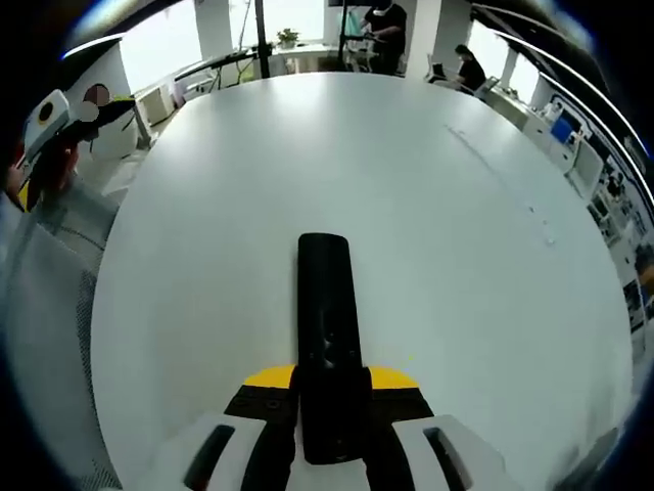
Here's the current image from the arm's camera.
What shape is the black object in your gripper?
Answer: It is long and narrow with rounded corners at its far end.
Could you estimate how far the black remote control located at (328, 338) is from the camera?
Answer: Roughly 11.5 cm
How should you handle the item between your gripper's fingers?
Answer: Hold it firmly but without squeezing too hard, and lower it gently before letting go.
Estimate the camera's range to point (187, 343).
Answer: Roughly 12.5 cm
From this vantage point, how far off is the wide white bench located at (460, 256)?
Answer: Roughly 16.5 cm
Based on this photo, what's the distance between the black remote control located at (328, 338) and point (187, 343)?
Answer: Roughly 10.4 cm
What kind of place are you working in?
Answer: A bright office or lab
